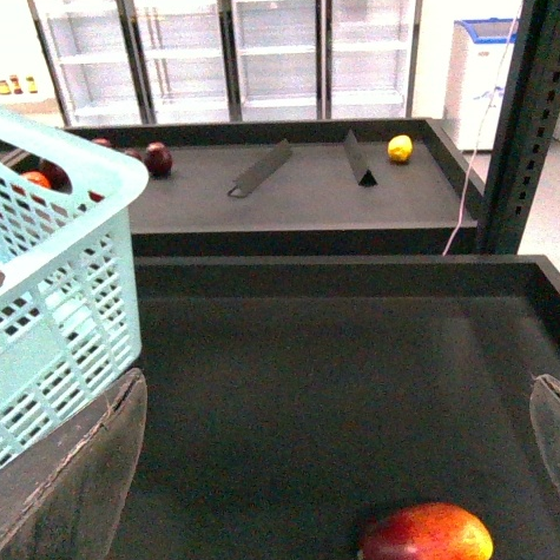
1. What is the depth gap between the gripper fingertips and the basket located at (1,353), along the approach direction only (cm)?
Something like 16.1 centimeters.
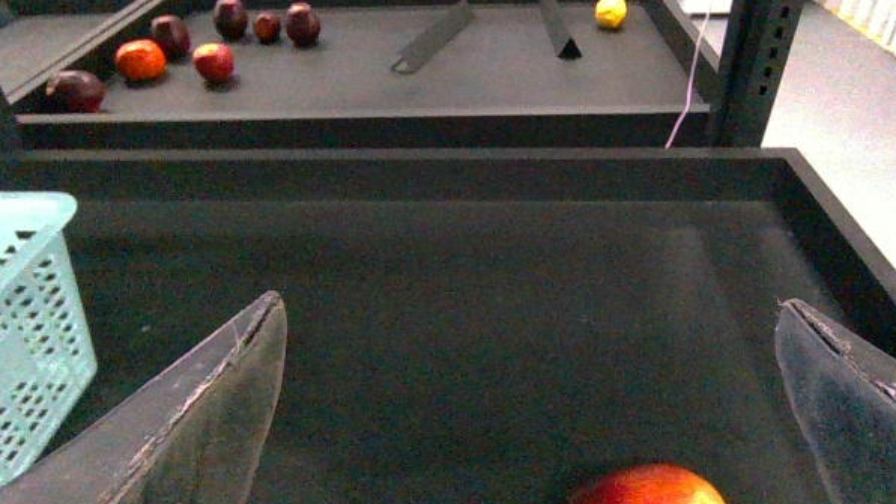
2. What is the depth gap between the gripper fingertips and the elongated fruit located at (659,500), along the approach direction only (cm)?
Something like 17.6 centimeters.
